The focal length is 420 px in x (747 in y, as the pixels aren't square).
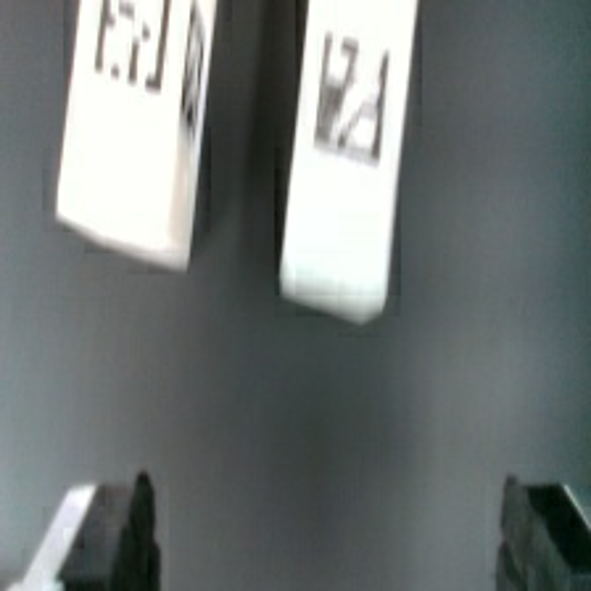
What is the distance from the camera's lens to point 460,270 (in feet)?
0.507

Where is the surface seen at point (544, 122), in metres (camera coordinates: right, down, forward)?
(0.093, -0.036, 0.158)

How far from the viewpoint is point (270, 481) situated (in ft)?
0.480

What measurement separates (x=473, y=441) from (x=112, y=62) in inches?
5.44

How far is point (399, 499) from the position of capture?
0.148 metres

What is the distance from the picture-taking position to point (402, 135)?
0.157 m

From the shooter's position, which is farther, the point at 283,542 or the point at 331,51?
the point at 283,542

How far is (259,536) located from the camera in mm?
145

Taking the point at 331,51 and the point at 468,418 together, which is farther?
the point at 468,418

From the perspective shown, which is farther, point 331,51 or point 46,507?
point 46,507

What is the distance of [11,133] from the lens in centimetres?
14.9

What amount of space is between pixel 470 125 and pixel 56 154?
15.2cm

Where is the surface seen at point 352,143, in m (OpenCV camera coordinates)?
(0.015, -0.024, 0.120)

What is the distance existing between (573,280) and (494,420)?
43 millimetres

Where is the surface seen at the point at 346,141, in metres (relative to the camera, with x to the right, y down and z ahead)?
(0.014, -0.024, 0.120)

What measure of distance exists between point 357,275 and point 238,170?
5.6 centimetres

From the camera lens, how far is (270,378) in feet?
0.487

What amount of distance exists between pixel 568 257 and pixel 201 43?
0.140m

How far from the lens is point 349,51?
0.121 meters

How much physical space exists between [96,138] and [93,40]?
16 millimetres

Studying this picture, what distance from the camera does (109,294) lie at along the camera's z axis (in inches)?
5.76
